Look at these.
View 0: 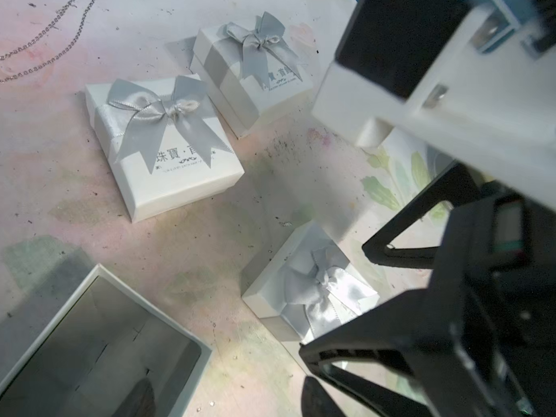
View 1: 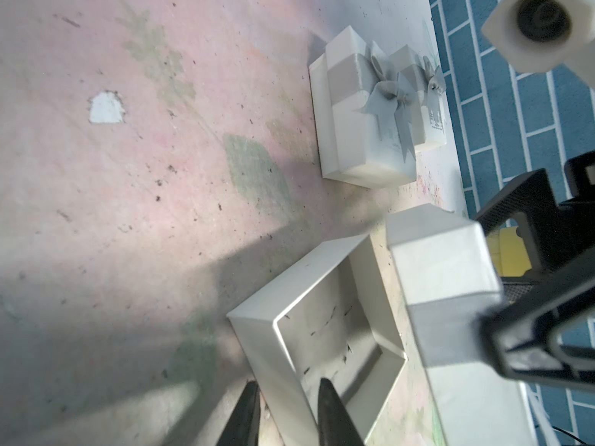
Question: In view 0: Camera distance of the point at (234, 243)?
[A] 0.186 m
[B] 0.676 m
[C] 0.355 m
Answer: A

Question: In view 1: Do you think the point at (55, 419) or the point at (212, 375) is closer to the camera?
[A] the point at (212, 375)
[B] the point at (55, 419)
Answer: B

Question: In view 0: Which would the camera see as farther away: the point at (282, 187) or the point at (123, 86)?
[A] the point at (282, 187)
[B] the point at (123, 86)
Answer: A

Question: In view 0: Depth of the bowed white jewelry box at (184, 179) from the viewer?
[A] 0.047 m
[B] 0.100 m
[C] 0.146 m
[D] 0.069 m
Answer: C

